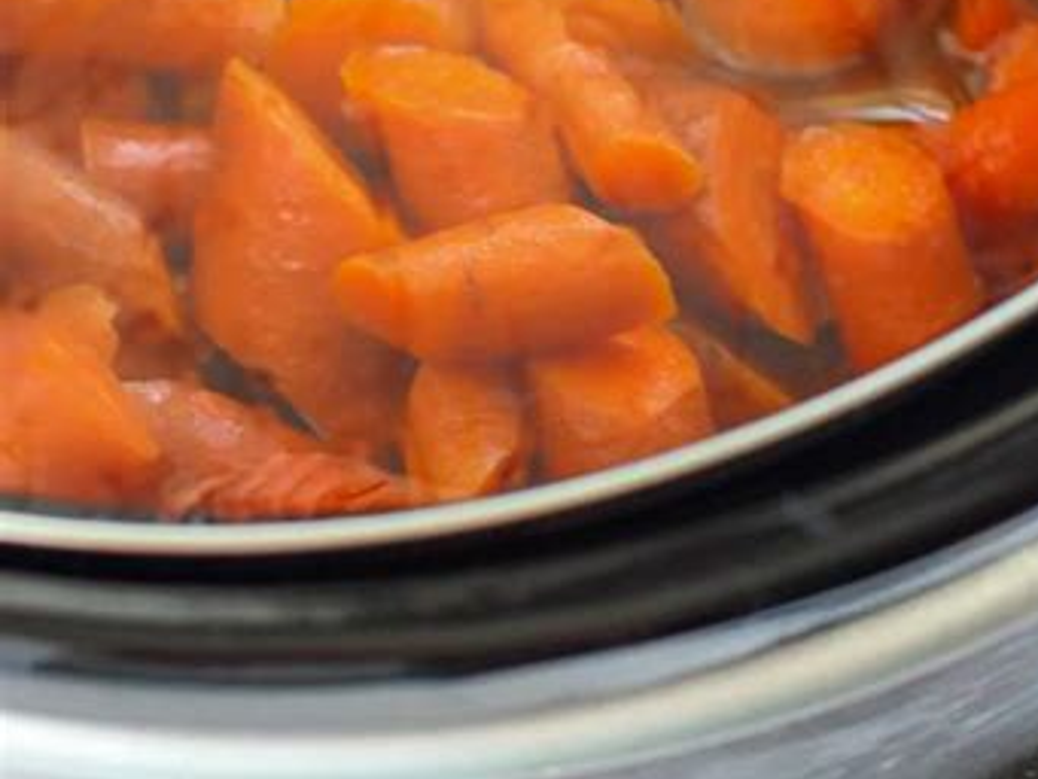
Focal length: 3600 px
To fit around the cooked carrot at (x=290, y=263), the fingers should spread 0.9 inches.
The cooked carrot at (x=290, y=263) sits 14.9 inches from the camera.
